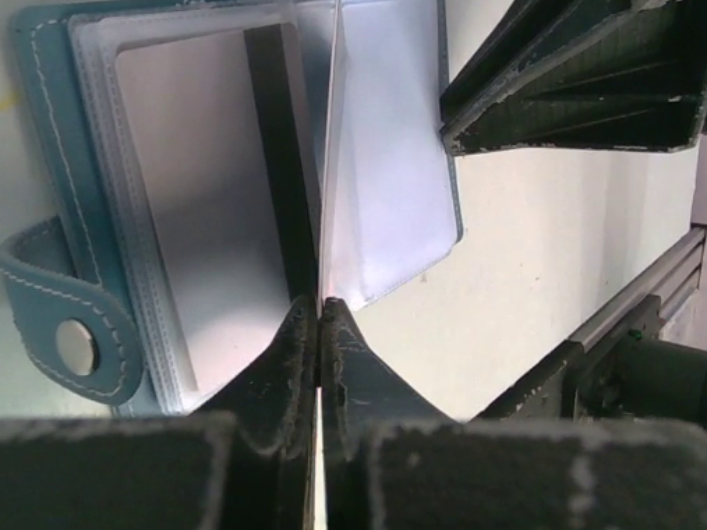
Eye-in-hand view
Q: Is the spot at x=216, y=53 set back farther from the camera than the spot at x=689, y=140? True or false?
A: false
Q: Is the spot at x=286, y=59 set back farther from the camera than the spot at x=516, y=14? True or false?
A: false
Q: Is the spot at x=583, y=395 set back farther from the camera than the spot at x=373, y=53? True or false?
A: true
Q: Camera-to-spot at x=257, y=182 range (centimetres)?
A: approx. 15.4 centimetres
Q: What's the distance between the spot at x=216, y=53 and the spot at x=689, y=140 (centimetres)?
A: approx. 14.7 centimetres
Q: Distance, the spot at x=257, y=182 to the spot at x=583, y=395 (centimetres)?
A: approx. 32.7 centimetres
